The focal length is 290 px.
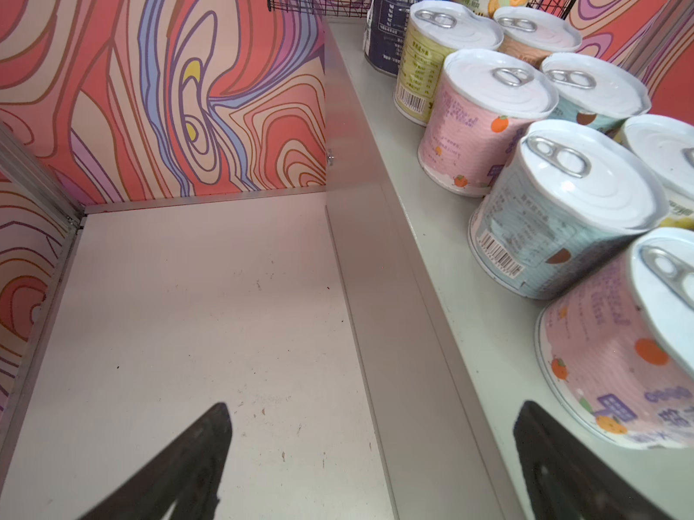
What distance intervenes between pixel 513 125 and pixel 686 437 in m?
0.152

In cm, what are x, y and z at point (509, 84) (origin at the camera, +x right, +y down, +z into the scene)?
(10.5, -10.5, 17.6)

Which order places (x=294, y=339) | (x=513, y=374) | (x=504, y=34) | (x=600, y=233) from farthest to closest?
(x=294, y=339) > (x=504, y=34) > (x=513, y=374) > (x=600, y=233)

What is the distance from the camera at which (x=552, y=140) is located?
14.5 cm

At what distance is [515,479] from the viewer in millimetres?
119

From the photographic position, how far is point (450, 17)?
222 mm

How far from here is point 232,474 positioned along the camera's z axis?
16.05 inches

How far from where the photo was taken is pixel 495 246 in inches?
6.31

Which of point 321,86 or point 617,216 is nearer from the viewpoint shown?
point 617,216

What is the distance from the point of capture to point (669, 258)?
0.352 ft

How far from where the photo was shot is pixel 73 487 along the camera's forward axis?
1.310ft

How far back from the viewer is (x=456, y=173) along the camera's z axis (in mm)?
197

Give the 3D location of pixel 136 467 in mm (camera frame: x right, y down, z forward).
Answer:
(-272, 253, 410)

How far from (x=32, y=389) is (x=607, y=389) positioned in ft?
2.183

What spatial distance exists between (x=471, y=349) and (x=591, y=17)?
74.6 cm

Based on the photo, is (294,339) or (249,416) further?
(294,339)

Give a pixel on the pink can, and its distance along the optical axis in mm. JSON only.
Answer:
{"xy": [674, 351], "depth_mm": 88}

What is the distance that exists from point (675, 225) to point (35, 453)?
688 millimetres
